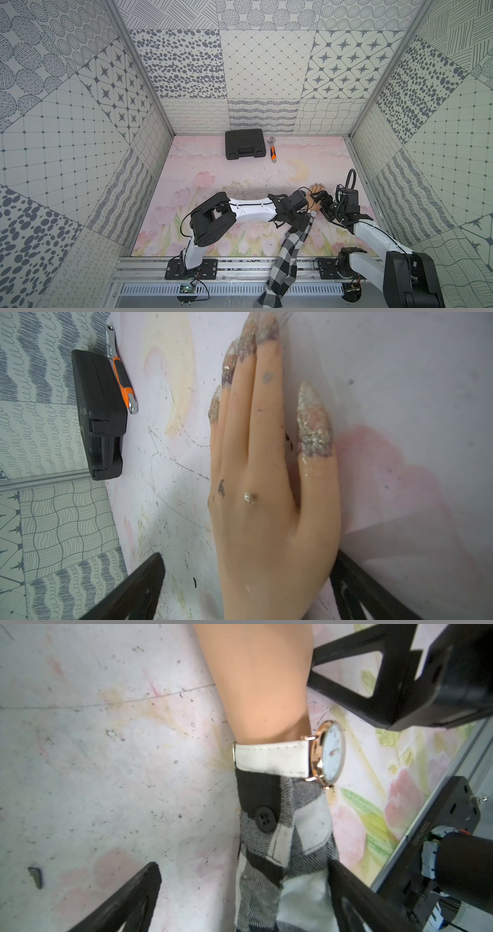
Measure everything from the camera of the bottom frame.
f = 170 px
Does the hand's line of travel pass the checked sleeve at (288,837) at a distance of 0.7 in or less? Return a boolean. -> false
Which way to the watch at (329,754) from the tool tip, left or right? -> Right, judging by the image.
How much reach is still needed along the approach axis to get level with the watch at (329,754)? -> Something like 0.019 m.
